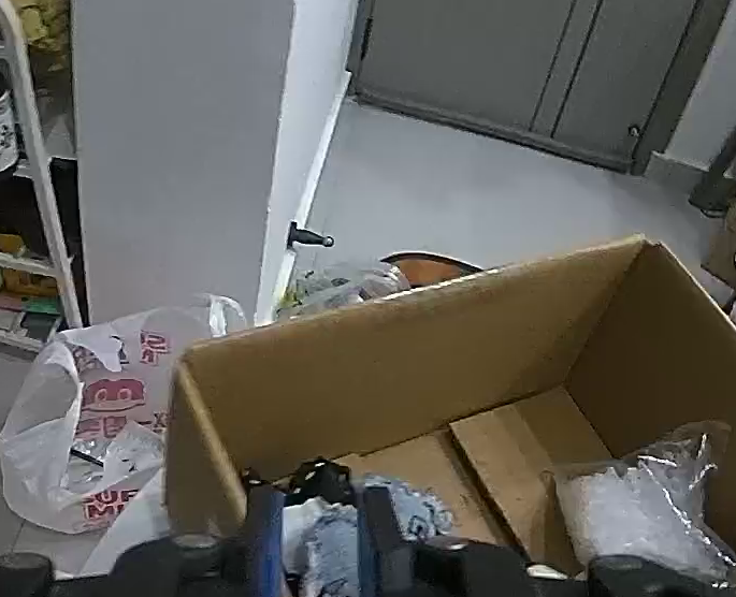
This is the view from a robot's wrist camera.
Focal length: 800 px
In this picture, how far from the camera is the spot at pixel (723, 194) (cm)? The z-distance from the camera to the spot at pixel (723, 194) is 179.0 centimeters.
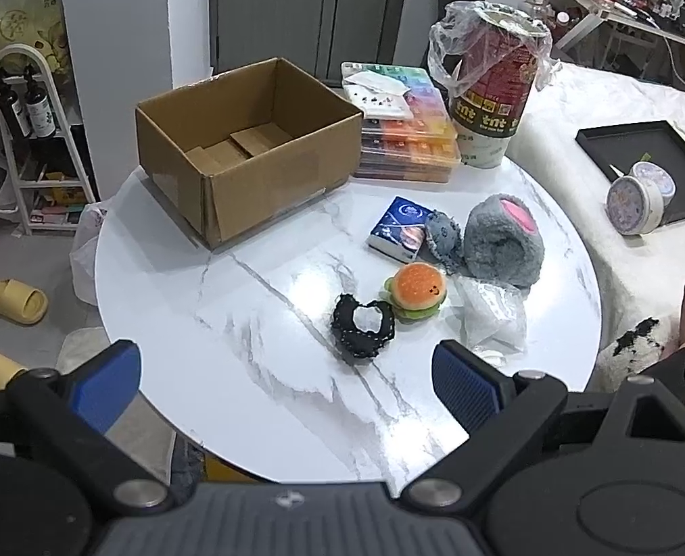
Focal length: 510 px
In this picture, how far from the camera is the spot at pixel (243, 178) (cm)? The z-distance from the camera to the spot at pixel (243, 178) is 45.3 centimeters.
